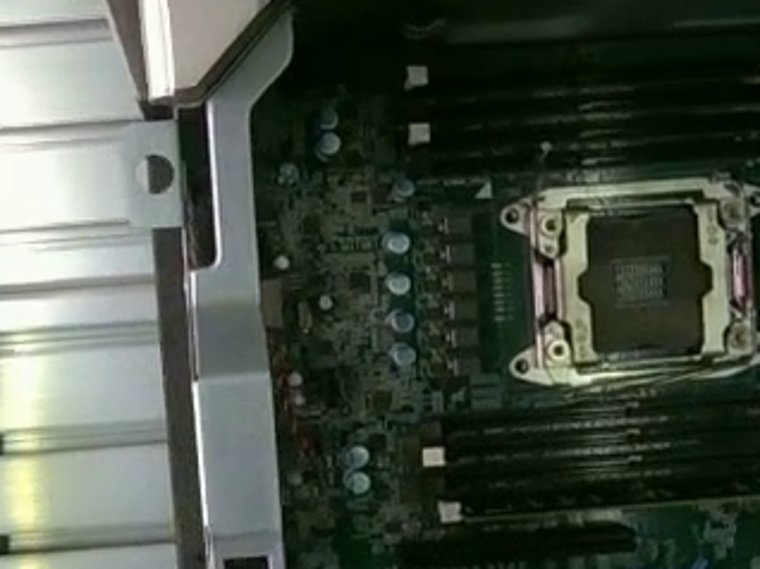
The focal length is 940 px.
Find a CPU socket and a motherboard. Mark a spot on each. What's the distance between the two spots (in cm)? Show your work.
CPU socket: at (639, 266), depth ≈ 35.1 cm
Motherboard: at (634, 316), depth ≈ 35.1 cm
Difference across the image ≈ 1.9 cm
Depth difference = 35.1 - 35.1 = 0.0 cm
Straight-line distance = √(difference across the image² + depth difference²) = √(1.9² + 0.0²) = 1.9 cm
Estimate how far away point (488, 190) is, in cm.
35.1
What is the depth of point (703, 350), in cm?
35.1
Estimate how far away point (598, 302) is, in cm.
35.1
